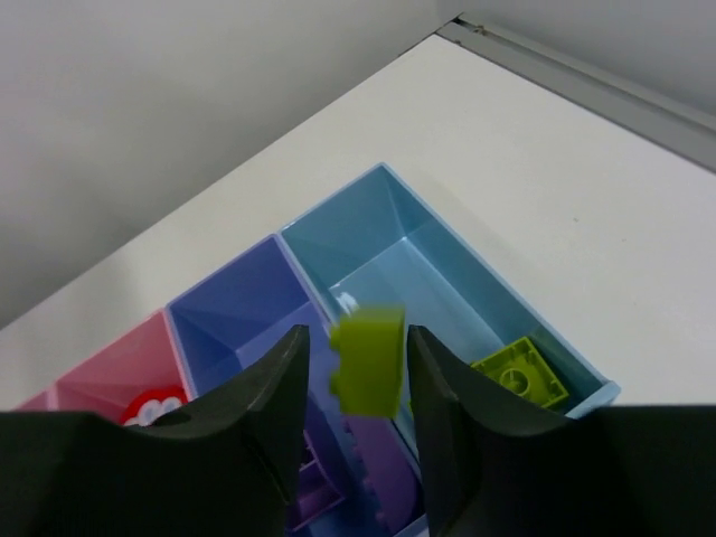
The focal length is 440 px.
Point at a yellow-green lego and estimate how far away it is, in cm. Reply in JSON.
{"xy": [369, 338], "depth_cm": 14.0}
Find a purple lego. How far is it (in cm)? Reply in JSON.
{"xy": [392, 480], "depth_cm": 19.5}
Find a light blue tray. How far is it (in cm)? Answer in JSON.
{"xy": [371, 246], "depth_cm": 29.4}
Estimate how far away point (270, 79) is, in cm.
47.2
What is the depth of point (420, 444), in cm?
11.6
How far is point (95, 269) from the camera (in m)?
0.399
